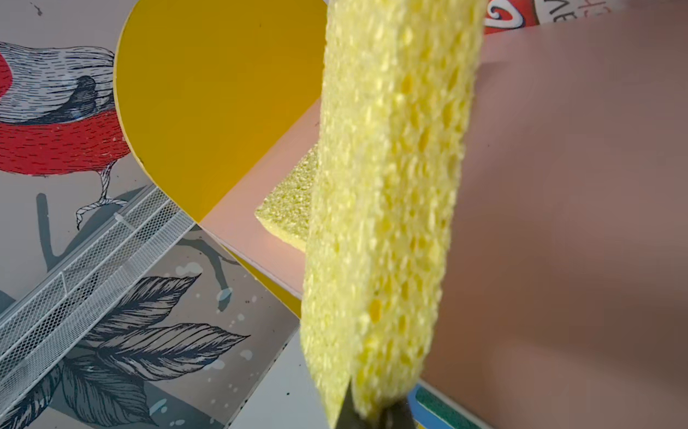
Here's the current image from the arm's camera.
I want to know how far the spot at (387,195) is from the camera.
=> 67 mm
The spot at (559,379) is how far from the camera?
=> 97 mm
Find the distance between the spot at (360,420) and the spot at (138,379).
=> 715 mm
the camera and the spot at (640,180) more than 200 mm apart? (Y/N)
=> N
At what distance from the camera does the spot at (138,379) appear?
=> 671 mm
Is the spot at (551,360) less than 40 mm away from where the picture was taken? (Y/N)
=> N
Which lies at a shorter distance from the camera: the spot at (166,235) or the spot at (360,420)?
=> the spot at (360,420)
